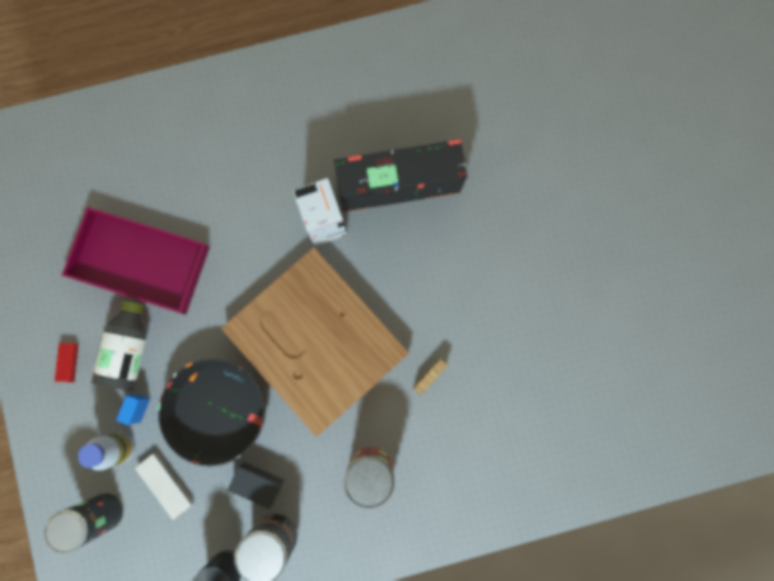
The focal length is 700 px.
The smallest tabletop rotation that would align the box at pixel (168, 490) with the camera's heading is 41°.
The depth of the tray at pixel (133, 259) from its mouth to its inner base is 3 cm.
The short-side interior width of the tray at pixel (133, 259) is 10 cm.
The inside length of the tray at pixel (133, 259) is 18 cm.
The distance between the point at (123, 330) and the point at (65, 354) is 11 cm.
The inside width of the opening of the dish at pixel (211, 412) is 14 cm.
